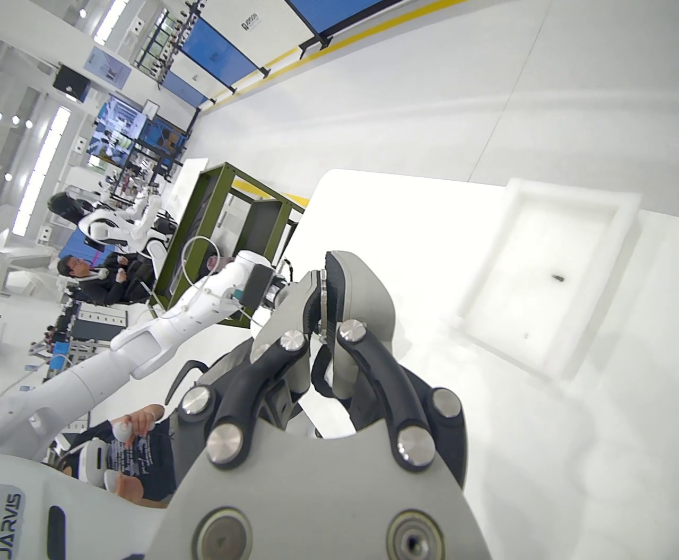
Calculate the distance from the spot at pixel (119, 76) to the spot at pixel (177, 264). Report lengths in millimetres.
~5293 millimetres
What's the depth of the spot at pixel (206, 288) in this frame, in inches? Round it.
Approximately 20 inches.
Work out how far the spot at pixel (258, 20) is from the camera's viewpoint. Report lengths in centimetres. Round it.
252 centimetres, roughly.
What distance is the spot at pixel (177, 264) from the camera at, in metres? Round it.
Maybe 1.23 metres.
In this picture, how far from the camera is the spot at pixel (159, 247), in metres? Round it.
Close to 2.20 metres.
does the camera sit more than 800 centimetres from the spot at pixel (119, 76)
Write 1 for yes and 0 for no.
0
